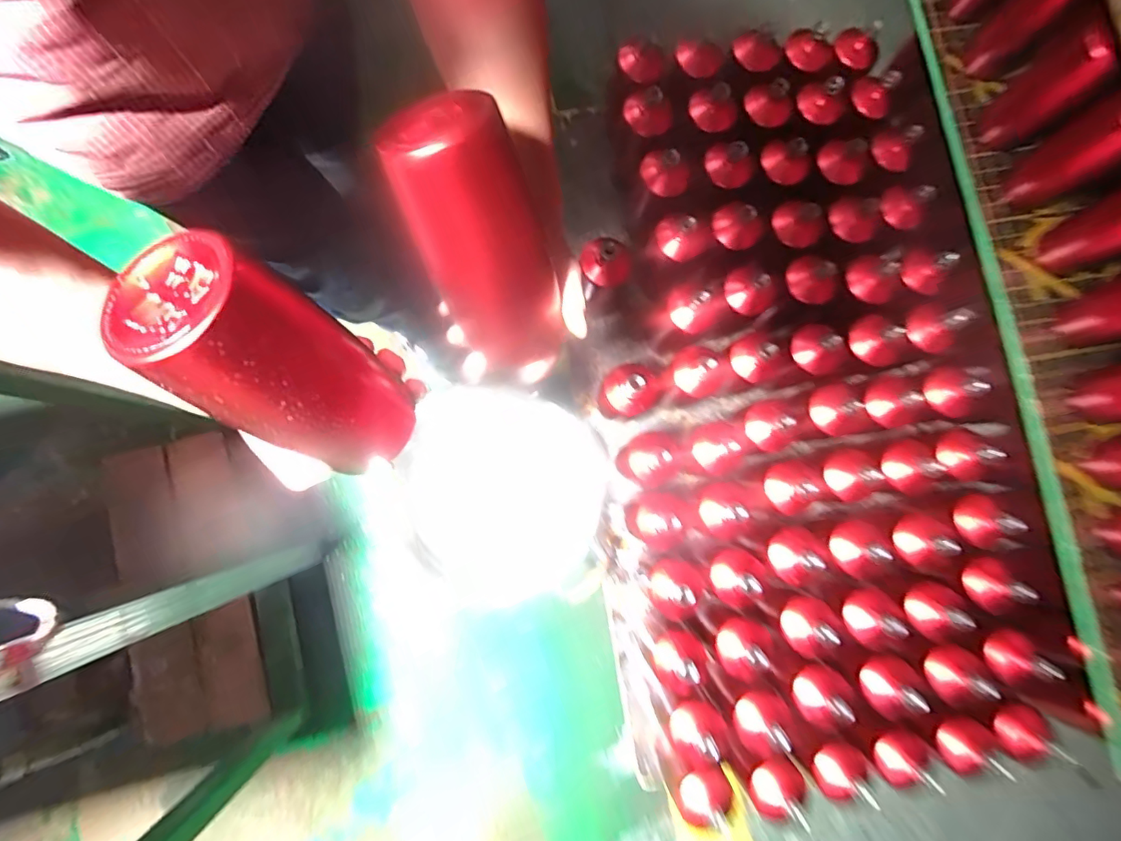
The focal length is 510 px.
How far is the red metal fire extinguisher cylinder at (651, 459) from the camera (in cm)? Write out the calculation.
Edge pixels: (615, 459), (679, 459)
Physical span ≈ 10.2 cm
Span in the image = 679 - 615 = 64 px
Distance from the camera = focal length · physical span / span in the image = 510 · 10.2 / 64 = 81.3 cm
